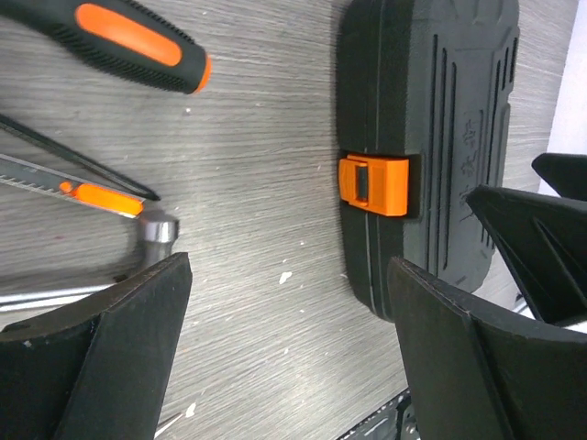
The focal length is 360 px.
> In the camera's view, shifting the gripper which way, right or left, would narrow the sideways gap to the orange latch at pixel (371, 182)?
right
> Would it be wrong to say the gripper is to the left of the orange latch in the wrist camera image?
no
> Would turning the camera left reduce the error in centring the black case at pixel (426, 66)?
no
